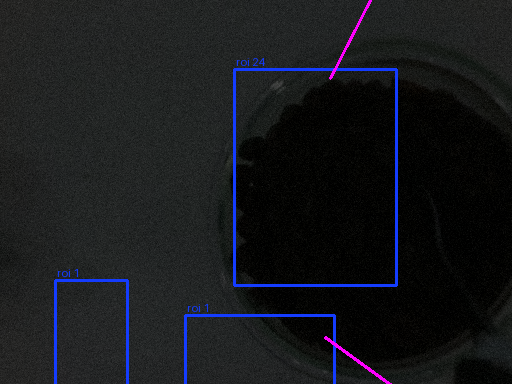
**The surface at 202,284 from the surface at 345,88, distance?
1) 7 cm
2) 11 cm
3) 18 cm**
2) 11 cm

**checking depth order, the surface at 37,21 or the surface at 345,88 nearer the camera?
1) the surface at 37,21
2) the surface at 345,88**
2) the surface at 345,88

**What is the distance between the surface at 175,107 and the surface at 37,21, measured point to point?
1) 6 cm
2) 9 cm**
2) 9 cm

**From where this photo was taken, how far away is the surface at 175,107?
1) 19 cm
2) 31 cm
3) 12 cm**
2) 31 cm

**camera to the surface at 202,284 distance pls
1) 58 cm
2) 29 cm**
2) 29 cm

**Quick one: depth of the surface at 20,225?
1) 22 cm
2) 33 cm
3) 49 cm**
2) 33 cm

